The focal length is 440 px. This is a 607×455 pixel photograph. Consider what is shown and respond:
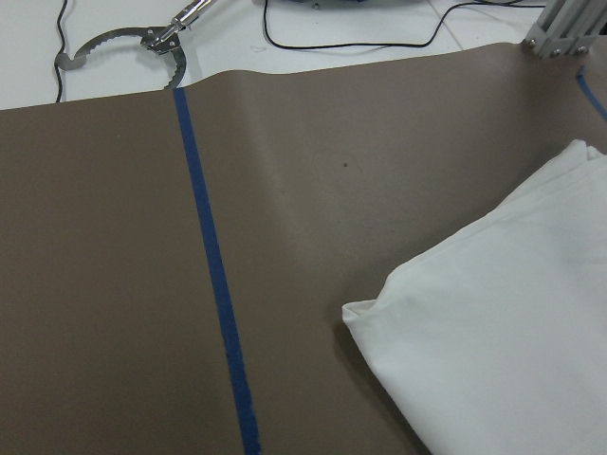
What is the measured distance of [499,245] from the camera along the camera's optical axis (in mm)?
342

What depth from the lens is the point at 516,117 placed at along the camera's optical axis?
419 millimetres

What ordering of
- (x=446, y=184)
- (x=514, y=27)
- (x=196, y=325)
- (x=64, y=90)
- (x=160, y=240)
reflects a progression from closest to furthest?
1. (x=196, y=325)
2. (x=160, y=240)
3. (x=446, y=184)
4. (x=64, y=90)
5. (x=514, y=27)

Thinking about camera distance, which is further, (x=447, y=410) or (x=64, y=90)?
(x=64, y=90)

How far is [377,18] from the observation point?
65.5cm

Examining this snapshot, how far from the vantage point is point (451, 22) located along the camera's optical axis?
0.668 m

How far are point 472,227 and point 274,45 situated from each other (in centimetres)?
40.0

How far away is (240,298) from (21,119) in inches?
9.45

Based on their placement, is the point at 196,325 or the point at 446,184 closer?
the point at 196,325

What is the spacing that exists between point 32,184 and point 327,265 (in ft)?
0.750

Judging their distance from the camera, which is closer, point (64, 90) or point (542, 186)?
point (542, 186)

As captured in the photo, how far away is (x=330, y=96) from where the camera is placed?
1.341 ft

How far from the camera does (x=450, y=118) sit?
0.409 metres

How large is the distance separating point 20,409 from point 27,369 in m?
0.023

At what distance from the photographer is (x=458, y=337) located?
0.298 meters

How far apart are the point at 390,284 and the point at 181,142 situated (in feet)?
0.668

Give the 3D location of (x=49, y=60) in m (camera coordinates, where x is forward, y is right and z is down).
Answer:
(0.546, -0.316, -0.211)

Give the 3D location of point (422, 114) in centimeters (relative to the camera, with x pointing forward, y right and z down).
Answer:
(40.8, 11.0, -10.7)

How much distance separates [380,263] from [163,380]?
0.167m

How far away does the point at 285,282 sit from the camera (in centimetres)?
30.8

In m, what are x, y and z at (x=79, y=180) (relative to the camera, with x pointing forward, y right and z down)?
(0.335, -0.171, -0.038)

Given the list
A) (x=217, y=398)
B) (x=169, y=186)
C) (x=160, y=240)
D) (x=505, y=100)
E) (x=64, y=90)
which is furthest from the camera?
(x=64, y=90)

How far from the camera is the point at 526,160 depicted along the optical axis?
15.41 inches
